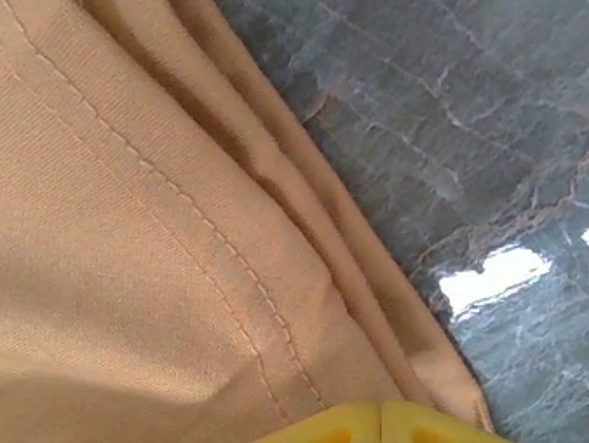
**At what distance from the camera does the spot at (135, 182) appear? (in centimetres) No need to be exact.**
11 cm.

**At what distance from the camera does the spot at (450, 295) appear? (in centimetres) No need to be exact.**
12 cm.

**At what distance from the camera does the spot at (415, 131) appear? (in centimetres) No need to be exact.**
11 cm.

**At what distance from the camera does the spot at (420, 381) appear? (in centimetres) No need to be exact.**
12 cm.

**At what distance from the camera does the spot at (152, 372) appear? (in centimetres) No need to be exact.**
12 cm.

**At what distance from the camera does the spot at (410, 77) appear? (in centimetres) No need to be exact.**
11 cm.

